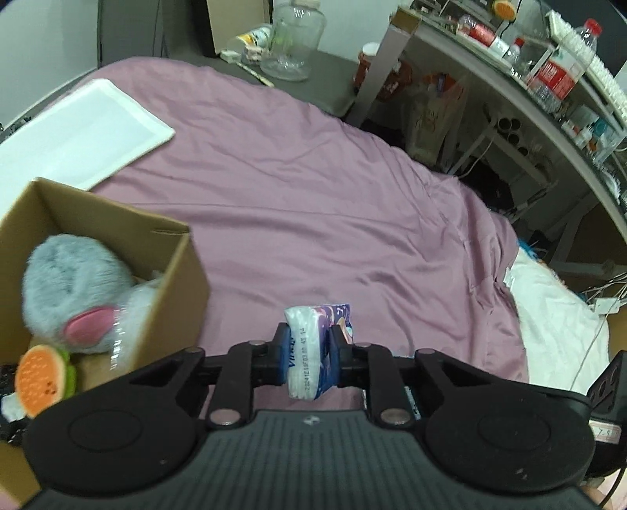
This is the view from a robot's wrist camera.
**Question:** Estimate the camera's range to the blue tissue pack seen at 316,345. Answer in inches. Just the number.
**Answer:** 5.1

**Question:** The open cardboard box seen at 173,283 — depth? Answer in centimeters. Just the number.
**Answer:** 14.0

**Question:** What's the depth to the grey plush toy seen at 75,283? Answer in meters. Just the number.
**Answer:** 0.144

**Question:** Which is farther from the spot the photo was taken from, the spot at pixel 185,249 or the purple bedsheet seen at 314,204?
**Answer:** purple bedsheet seen at 314,204

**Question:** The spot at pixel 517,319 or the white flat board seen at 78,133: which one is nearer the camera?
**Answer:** white flat board seen at 78,133

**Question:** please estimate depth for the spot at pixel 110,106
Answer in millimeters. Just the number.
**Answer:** 315

